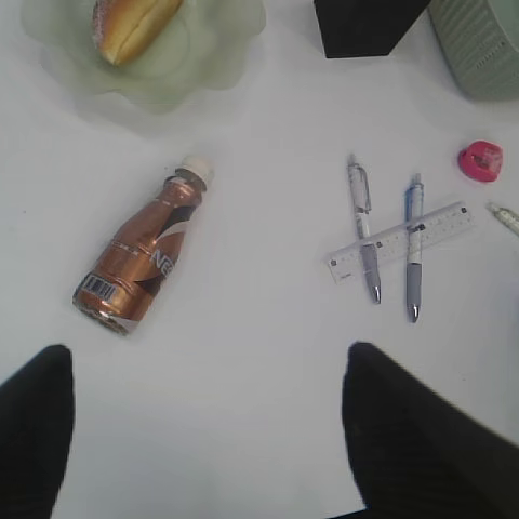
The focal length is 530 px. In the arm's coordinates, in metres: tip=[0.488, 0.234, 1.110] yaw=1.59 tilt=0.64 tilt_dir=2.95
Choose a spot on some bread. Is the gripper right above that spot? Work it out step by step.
Bread: pixel (128, 26)
Where the gripper would land: (140, 383)
Offset right in the picture ≈ -0.026 m
Offset up in the picture ≈ 0.307 m
Picture right, in the arm's axes = (cos(yaw), sin(yaw)) = (cos(1.59), sin(1.59)) = (-0.019, 1.000)
Picture up, in the arm's axes = (-sin(yaw), cos(yaw)) = (-1.000, -0.019)
Move = offset right × picture right + offset up × picture up = -0.026 × (-0.019, 1.000) + 0.307 × (-1.000, -0.019) = (-0.307, -0.032) m
New position = tip + move = (0.488, 0.234) + (-0.307, -0.032) = (0.181, 0.202) m
Distance to move = √((-0.307)² + (-0.032)²) = 0.309 m
Lined up (within 0.02 m)? 0.309 ≥ 0.02, so no
